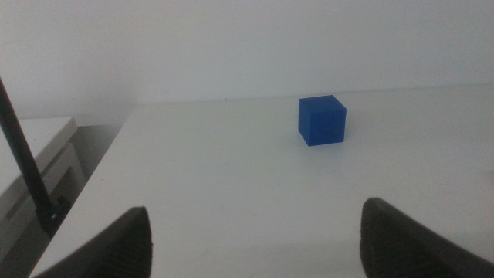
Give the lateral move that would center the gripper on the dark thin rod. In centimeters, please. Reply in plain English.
Something like 28.7 centimetres to the left.
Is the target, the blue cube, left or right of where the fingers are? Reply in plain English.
I'd say right.
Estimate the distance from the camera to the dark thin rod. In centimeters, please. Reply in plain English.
About 42.3 centimetres from the camera.
